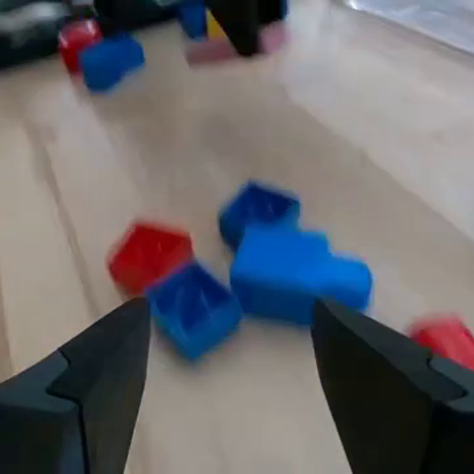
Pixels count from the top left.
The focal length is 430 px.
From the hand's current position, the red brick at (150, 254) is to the left.
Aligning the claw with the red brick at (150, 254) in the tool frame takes 3.1 cm left and 2.6 cm down.
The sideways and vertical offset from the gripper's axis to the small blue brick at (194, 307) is 0.9 cm left and 3.8 cm down.
